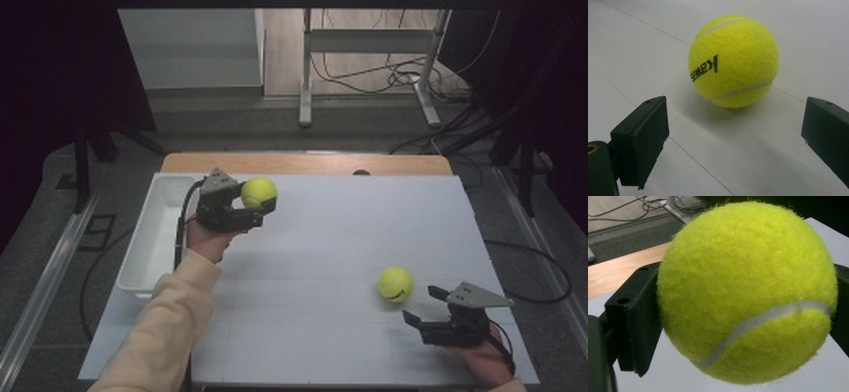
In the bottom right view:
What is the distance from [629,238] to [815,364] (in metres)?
1.671

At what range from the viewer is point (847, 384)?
0.260 meters

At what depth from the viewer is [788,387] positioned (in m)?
0.251

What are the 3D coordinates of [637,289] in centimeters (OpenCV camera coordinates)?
(-3.0, -0.2, 8.5)

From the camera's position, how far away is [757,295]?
68mm

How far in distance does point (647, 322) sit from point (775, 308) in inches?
1.86

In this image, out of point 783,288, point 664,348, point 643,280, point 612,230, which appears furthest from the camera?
point 612,230

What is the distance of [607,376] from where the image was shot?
0.057 m

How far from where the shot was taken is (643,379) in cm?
24.4

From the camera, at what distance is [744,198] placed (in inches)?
65.21

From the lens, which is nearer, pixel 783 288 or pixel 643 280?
pixel 783 288

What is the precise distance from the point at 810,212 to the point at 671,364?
1.293 meters

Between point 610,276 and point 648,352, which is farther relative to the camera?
point 610,276

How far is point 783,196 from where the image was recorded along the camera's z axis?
55.41 inches

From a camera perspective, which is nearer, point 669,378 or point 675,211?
point 669,378

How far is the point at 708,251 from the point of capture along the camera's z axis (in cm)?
7.3

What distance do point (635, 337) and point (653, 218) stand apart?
2035 millimetres

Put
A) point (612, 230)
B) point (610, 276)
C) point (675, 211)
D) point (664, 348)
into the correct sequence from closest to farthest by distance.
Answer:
point (664, 348)
point (610, 276)
point (612, 230)
point (675, 211)

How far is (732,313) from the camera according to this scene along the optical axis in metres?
0.070

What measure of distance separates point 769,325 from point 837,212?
1280mm

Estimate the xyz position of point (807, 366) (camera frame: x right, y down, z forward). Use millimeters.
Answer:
(108, 87, 273)

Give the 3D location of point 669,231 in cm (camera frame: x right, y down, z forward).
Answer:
(-37.8, -48.7, 181.6)

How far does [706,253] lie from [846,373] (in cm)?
27.6
